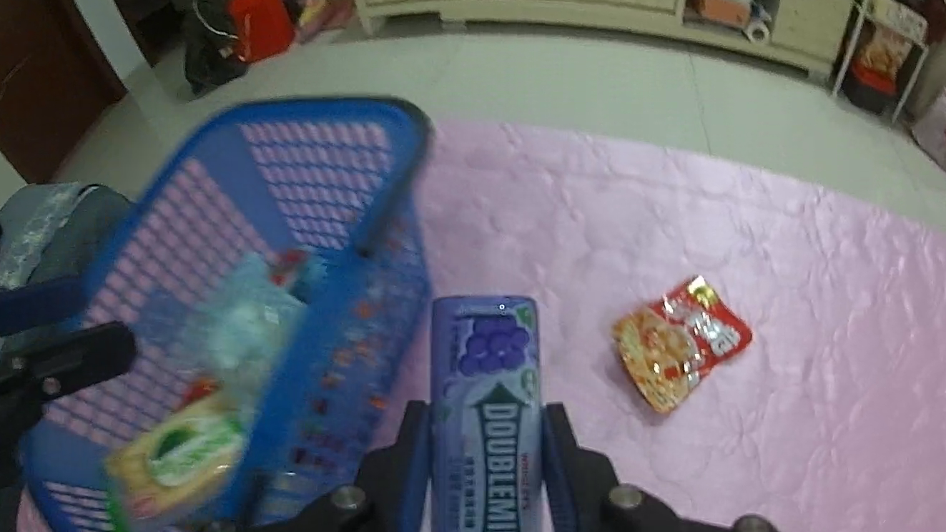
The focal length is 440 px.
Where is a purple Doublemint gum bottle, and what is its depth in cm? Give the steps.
Pixel: (487, 389)
Endpoints: (432, 443), (541, 442)
Size in the image = sqrt((541 - 432)^2 + (443 - 442)^2) = 109 px
True size: about 2.7 cm
Distance = focal length * true size / size in the image = 440 * 2.7 / 109 = 10.9 cm
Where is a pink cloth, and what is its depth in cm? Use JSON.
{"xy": [805, 460], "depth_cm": 19.7}
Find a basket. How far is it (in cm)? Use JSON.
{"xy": [340, 160], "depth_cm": 23.1}
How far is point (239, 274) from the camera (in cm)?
22.7
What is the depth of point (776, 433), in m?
0.21
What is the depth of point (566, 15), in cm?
116.2
